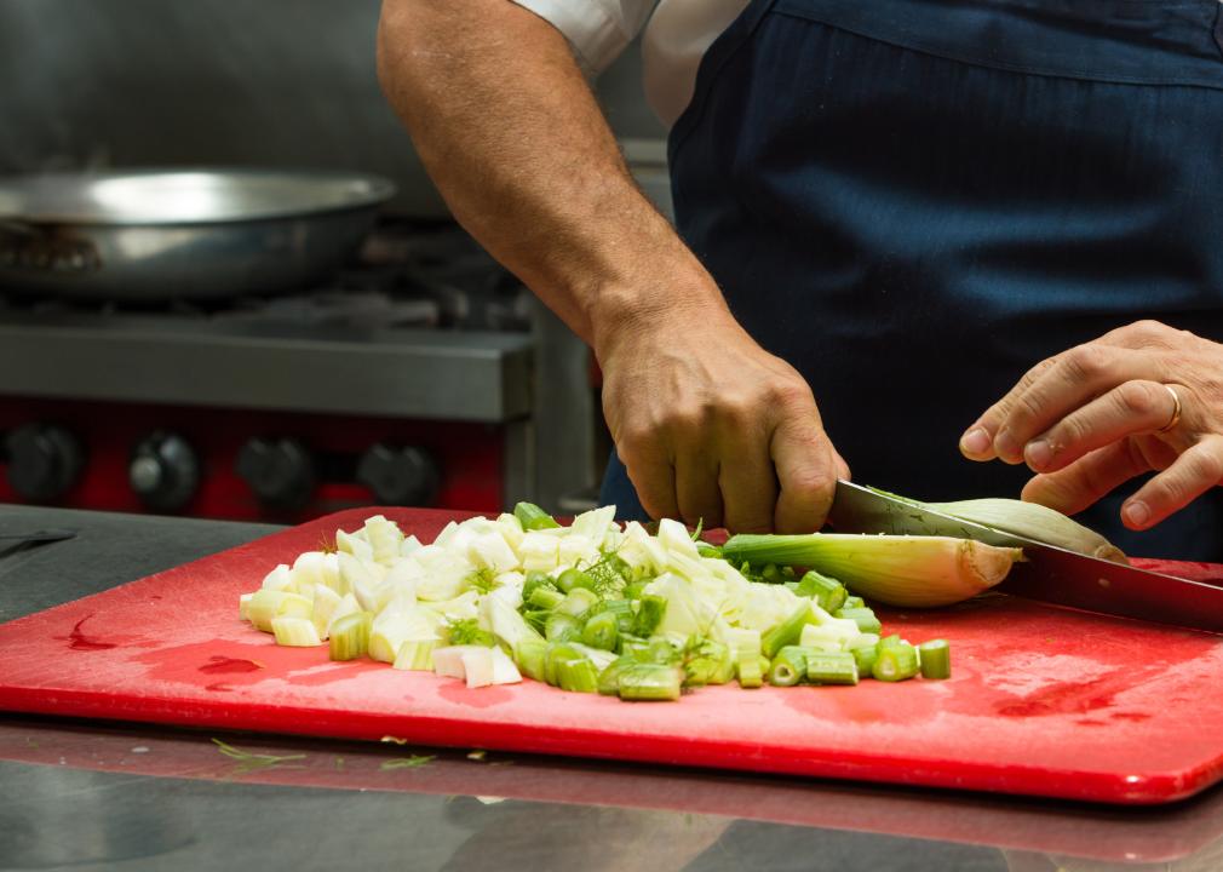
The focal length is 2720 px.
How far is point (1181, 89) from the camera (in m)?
1.45
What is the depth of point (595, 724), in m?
1.12
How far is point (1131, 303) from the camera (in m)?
1.46
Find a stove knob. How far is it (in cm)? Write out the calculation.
Location: (400, 475)
Edge pixels: (357, 464), (438, 485)
Size in pixels = sqrt((438 - 357)**2 + (485 - 464)**2) = 84 px
True size ~ 6.0 cm
Depth = focal length * true size / size in pixels = 2720 * 6.0 / 84 = 194.3 cm
